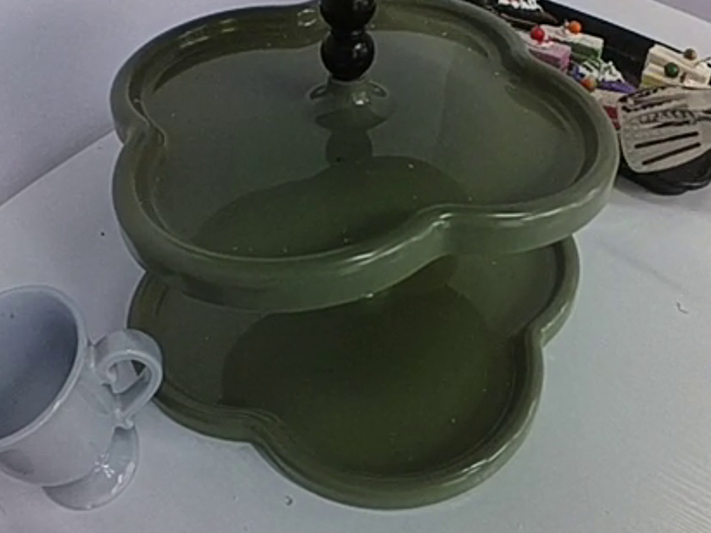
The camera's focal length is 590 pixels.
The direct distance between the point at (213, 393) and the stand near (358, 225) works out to 15.4 centimetres.
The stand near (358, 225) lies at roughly 21.1 centimetres from the camera.
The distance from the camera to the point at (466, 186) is 22.5 centimetres.
